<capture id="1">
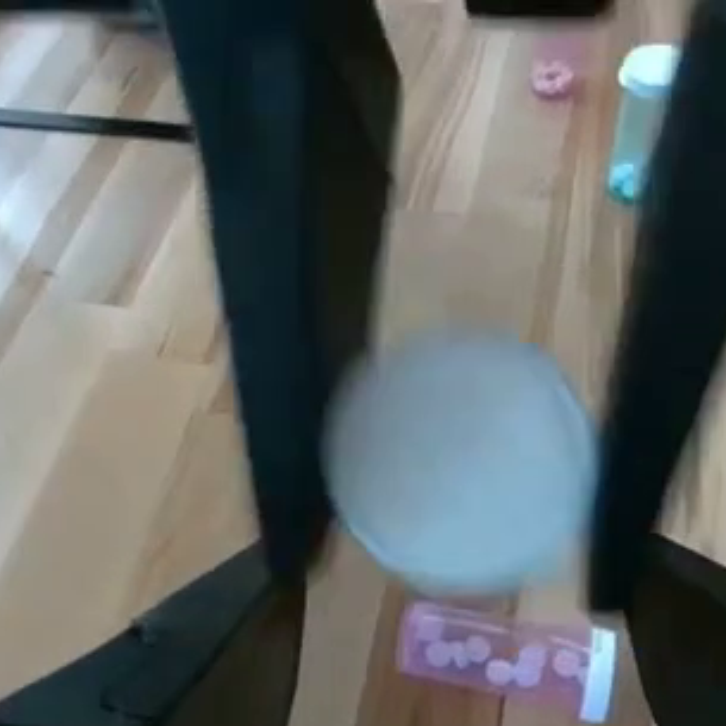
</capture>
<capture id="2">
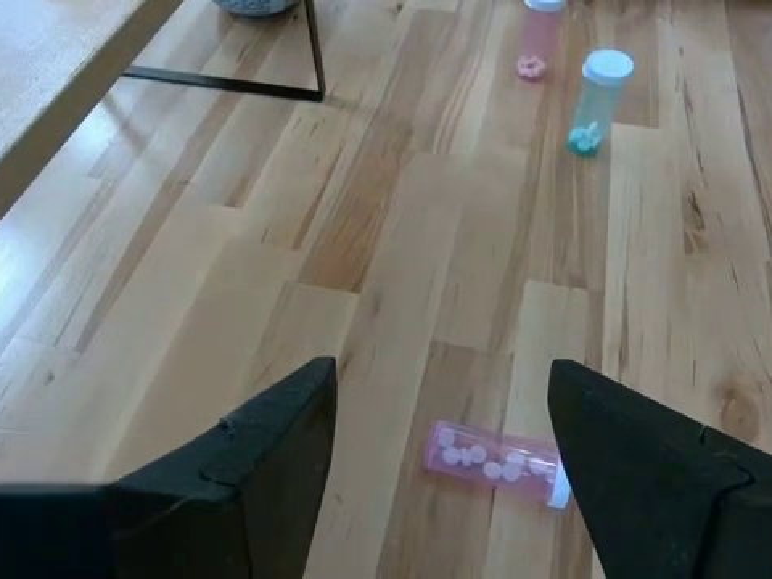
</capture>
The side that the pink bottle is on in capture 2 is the right.
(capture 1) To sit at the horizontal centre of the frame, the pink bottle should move left.
